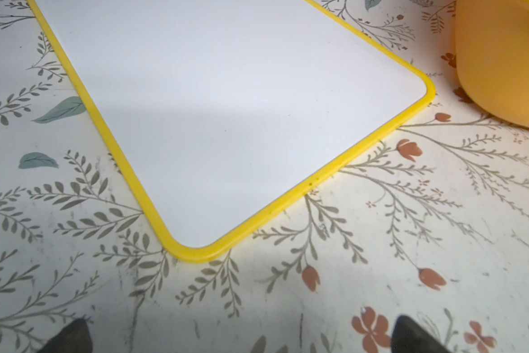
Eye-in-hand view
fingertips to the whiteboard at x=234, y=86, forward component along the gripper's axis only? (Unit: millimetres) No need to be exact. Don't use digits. One hundred forty-nine millimetres
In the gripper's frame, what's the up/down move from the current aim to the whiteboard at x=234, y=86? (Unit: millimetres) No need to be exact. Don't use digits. Up: thirty-five millimetres
